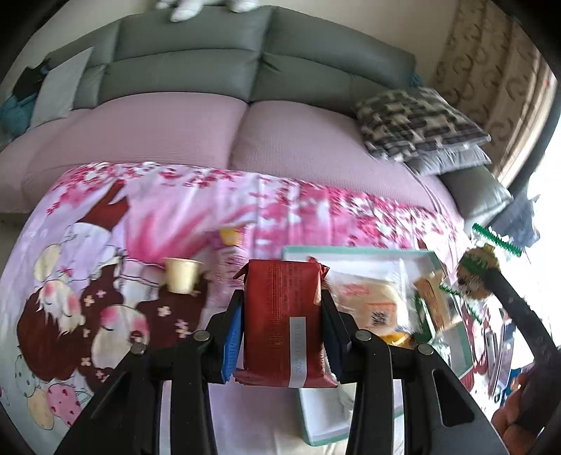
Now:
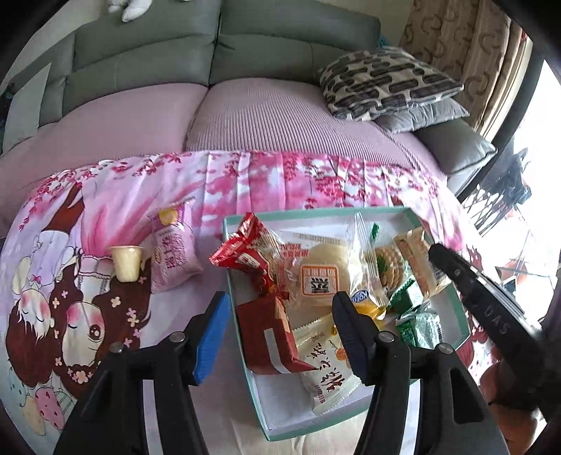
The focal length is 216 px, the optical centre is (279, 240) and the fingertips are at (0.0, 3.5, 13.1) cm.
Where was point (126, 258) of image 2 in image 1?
[183, 271]
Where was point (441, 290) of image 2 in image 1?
[454, 326]
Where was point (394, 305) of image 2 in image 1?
[414, 335]
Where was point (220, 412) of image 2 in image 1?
[265, 423]
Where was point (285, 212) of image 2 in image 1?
[337, 248]
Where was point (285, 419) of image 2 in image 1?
[322, 428]
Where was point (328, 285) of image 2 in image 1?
[387, 318]
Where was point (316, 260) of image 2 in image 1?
[374, 297]
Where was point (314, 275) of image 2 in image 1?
[375, 309]
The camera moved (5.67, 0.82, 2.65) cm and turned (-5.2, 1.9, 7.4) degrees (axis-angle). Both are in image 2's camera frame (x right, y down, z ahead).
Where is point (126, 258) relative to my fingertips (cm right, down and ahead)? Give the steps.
In image 1: (183, 271)
Lens distortion: too large to triangulate
Depth by eye: about 18.3 cm
Right of the camera: about -15.9 cm
Down from the camera: about 1.9 cm
From the fingertips = (right, down, depth) - fingertips = (-15.9, 1.9, 18.3) - (0.0, 3.5, 13.1) = (-15.9, -1.6, 5.2) cm
Is that point where the fingertips would close? no
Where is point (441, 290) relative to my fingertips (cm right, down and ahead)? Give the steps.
In image 1: (454, 326)
Lens distortion: too large to triangulate
Depth by eye: about 24.7 cm
Right of the camera: about 24.1 cm
Down from the camera: about 7.4 cm
From the fingertips = (right, down, depth) - fingertips = (24.1, 7.4, 24.7) - (0.0, 3.5, 13.1) = (24.1, 3.9, 11.6) cm
Is that point where the fingertips would close? no
